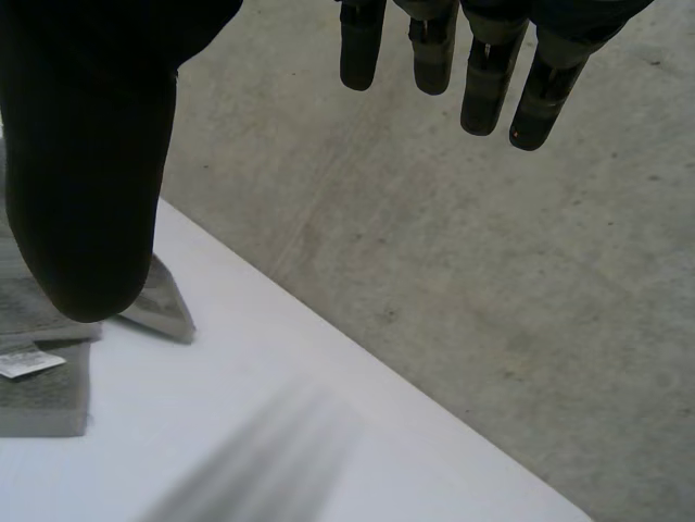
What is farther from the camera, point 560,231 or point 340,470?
point 560,231

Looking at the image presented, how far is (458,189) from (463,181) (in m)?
0.014

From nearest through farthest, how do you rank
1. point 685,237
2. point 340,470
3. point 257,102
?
point 340,470
point 685,237
point 257,102

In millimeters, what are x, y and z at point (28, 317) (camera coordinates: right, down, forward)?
(-263, 50, 355)

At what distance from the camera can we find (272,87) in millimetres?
718

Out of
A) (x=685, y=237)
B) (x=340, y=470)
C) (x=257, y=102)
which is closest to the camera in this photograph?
(x=340, y=470)

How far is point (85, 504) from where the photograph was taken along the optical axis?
27.5 centimetres

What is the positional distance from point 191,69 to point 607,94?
0.667 metres

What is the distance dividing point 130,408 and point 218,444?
8.0 centimetres

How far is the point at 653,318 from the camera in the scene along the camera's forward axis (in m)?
0.583

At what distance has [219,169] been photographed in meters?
0.767

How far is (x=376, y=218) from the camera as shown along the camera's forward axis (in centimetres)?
68.8

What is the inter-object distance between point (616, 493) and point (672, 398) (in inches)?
6.50

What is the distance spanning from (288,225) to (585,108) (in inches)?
18.82

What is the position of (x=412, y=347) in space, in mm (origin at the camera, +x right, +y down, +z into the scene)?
(111, 145, 693)

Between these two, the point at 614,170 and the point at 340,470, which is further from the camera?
the point at 614,170

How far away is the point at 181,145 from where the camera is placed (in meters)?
0.787

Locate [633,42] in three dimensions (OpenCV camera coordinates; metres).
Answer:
(0.378, -0.280, 0.553)

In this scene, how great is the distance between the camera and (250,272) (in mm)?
736

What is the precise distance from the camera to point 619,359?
60.2 centimetres

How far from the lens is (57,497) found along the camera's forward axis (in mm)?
270

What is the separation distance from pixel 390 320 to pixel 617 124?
0.425 metres
